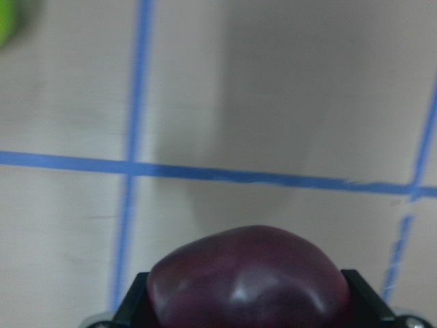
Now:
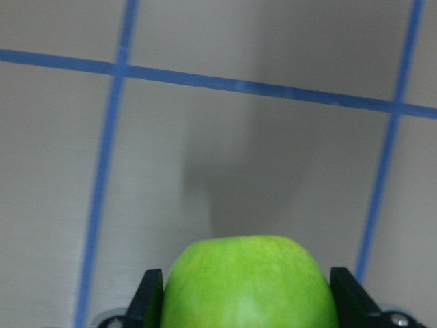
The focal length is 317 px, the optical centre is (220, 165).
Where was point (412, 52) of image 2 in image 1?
out of view
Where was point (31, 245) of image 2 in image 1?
out of view
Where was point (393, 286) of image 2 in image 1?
[390, 92]
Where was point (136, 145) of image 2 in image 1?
out of view
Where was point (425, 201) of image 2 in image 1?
out of view
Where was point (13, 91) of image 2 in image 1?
out of view
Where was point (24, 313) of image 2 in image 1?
out of view
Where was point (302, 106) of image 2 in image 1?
out of view
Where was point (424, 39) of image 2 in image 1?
out of view
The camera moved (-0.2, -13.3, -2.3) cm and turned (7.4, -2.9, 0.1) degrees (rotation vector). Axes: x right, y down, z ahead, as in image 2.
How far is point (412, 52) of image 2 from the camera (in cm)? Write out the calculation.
Same point in image 1: out of view, so can't triangulate
Depth ≈ 26.3 cm
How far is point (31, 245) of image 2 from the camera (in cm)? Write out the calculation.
Same point in image 1: out of view, so can't triangulate
Depth ≈ 25.4 cm
